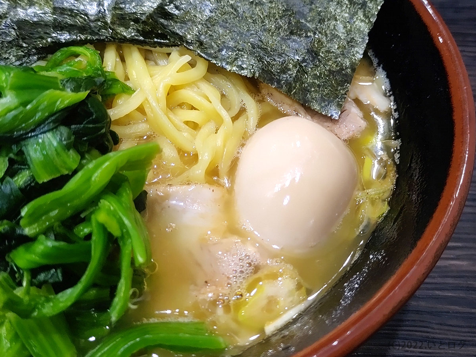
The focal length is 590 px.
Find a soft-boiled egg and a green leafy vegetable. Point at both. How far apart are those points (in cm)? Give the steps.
Soft-boiled egg: pixel (294, 184), depth ≈ 22.2 cm
Green leafy vegetable: pixel (87, 183), depth ≈ 18.9 cm
Gap across the image ≈ 7.0 cm
Depth gap = 22.2 − 18.9 = 3.3 cm
Total distance = √(gap across the image² + depth gap²) = √(7.0² + 3.3²) = 7.7 cm
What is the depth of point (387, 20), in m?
0.24
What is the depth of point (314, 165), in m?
0.22
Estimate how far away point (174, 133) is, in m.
0.24
